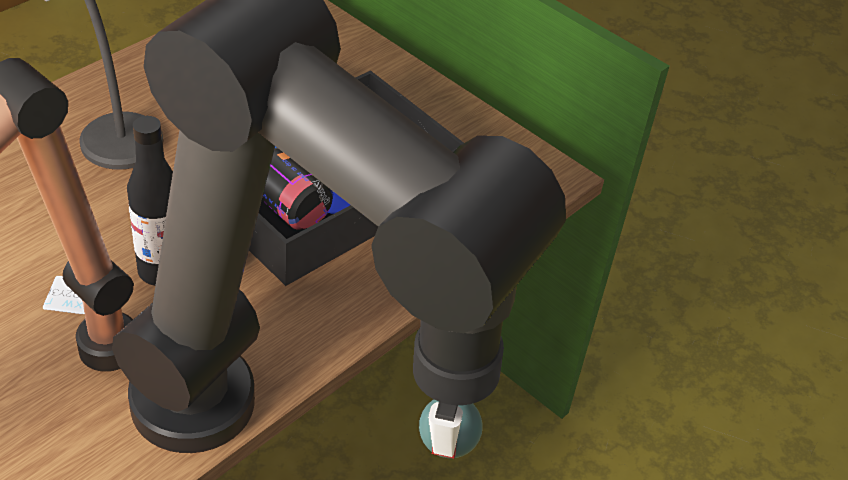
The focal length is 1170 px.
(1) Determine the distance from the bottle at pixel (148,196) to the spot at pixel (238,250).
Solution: 0.30 meters
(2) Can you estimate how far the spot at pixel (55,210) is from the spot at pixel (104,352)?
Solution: 0.22 meters
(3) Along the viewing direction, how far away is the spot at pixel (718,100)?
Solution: 2.80 meters
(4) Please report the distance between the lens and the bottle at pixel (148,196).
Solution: 1.32 meters
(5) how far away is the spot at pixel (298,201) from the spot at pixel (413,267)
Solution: 0.59 meters
